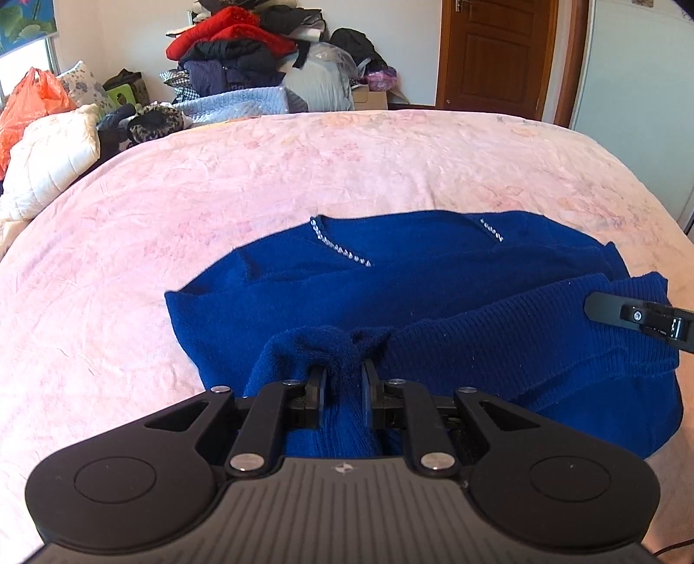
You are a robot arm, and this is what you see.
What distance is there between the blue sweater seen at 411,286 and the wooden door seen at 494,51?
A. 5311 mm
B. 2469 mm
B. 2469 mm
Tell me the distance from the viewpoint to the blue sweater seen at 411,286.
A. 283 mm
B. 146 mm
A. 283 mm
Tell me how far it is between the pink bedspread seen at 303,173 and point 121,333.
A. 994 mm
B. 565 mm
C. 183 mm
D. 321 mm
D. 321 mm
What is the distance between point 246,295 and point 164,481, measured point to point?
A. 121 mm
B. 463 mm
C. 237 mm
C. 237 mm
In this picture, how far from the camera is the wooden door seen at 494,51?
A. 2645 mm
B. 1707 mm
C. 4099 mm
D. 6353 mm
B. 1707 mm
Which sits in front relative to the camera, the pink bedspread seen at 303,173 or point 164,481?
A. the pink bedspread seen at 303,173
B. point 164,481
B. point 164,481
Work out how far point 533,218 is from the camera's viewpoint.
A. 349 mm
B. 692 mm
C. 88 mm
D. 176 mm
A. 349 mm
